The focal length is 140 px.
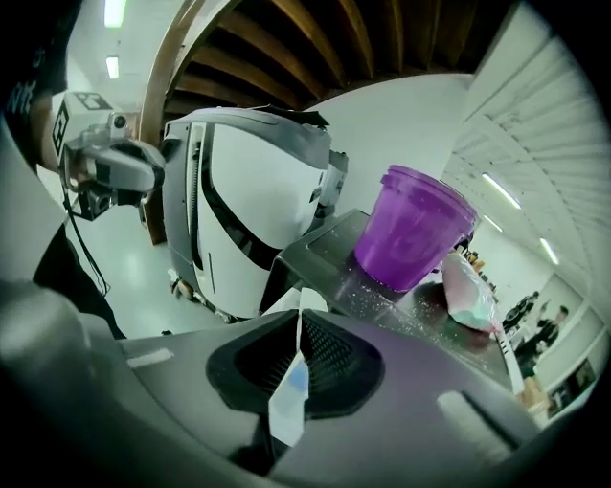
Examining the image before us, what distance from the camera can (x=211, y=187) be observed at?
35.7cm

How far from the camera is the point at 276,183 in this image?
1.152 feet

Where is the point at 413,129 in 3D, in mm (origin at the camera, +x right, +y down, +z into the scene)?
(981, -1030, 909)

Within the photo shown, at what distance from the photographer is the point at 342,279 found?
19.7 cm

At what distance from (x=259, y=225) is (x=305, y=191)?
0.17 metres

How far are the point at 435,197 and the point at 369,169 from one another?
138.4 cm

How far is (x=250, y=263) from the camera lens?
459mm

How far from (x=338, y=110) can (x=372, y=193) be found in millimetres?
918

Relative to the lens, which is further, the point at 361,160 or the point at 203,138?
the point at 361,160

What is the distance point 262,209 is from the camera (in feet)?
1.25

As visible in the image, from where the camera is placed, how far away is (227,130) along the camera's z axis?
0.915ft

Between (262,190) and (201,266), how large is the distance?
433 millimetres

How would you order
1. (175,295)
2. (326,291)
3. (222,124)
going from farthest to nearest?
1. (175,295)
2. (222,124)
3. (326,291)

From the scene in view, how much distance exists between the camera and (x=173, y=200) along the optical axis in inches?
16.54

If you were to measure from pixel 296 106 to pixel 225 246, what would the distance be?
166.9 centimetres

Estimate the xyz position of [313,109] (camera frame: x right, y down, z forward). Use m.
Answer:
(0.088, -1.413, 1.179)

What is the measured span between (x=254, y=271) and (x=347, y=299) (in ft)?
1.25

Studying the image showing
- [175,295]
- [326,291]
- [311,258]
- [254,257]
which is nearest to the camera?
[326,291]

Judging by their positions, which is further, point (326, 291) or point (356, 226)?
point (356, 226)

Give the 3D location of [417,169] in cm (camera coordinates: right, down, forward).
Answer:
(104.1, -68.4, 105.5)

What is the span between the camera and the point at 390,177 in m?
0.19

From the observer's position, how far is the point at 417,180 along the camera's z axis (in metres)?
0.15

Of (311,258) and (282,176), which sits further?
(282,176)
